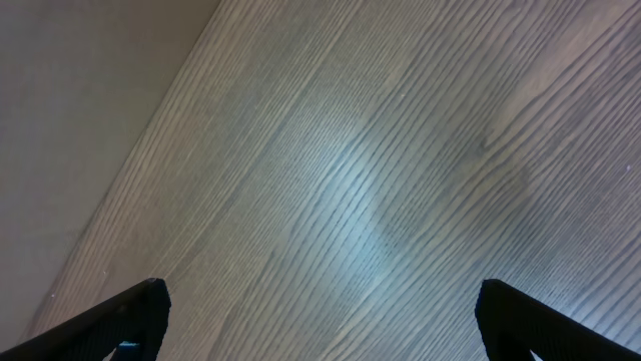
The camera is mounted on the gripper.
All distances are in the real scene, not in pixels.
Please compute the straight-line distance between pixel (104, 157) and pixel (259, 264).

10.0 inches.

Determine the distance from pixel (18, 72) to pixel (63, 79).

1.5 inches.

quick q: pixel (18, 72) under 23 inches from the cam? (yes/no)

Yes.

